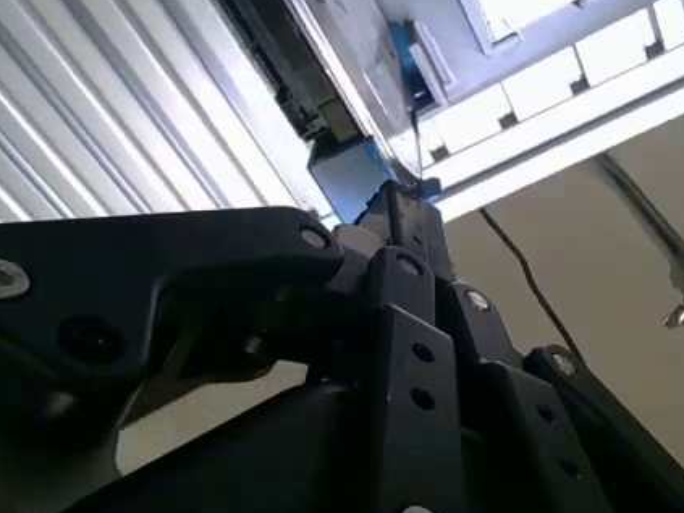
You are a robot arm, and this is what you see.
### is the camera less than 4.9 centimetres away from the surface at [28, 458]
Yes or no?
No

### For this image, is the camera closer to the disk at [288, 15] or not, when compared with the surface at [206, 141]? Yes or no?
Yes

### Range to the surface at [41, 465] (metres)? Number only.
0.07

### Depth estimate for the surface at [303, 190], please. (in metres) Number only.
0.36

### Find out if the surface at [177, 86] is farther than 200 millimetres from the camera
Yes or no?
Yes

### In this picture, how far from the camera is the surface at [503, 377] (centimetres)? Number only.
10

